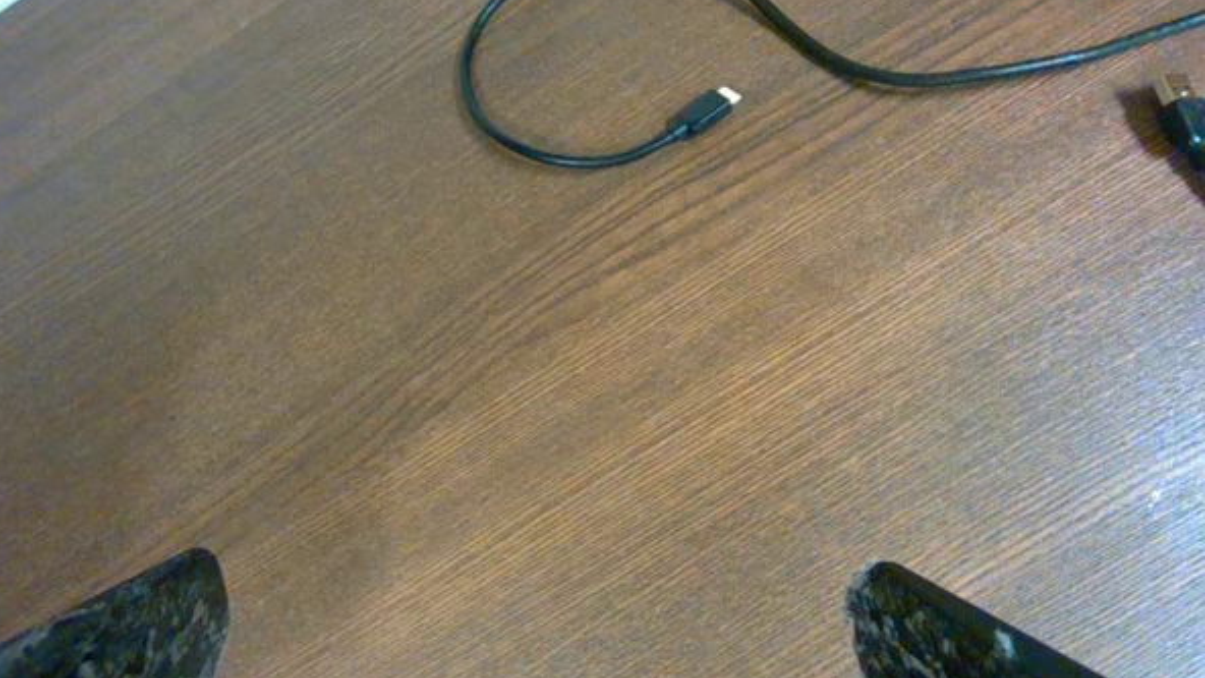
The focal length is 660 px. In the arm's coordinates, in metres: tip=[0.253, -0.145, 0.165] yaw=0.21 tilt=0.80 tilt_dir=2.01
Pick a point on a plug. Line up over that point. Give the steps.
Plug: pixel (1171, 82)
Spot straight below the gripper: (654, 580)
Error right in the image ≈ 0.216 m
Error up in the image ≈ 0.191 m
Image right, in the arm's axes = (cos(yaw), sin(yaw)) = (cos(0.21), sin(0.21)) = (0.978, 0.208)
Image up, in the arm's axes = (-sin(yaw), cos(yaw)) = (-0.208, 0.978)
Move = error right * image right + error up * image up = 0.216 * (0.978, 0.208) + 0.191 * (-0.208, 0.978) = (0.172, 0.232) m
Goal = tip + move = (0.253, -0.145) + (0.172, 0.232) = (0.425, 0.087) m
Distance to move = sqrt(0.172^2 + 0.232^2) = 0.289 m
Already lined up (within 0.02 m)? 0.289 >= 0.02, so no
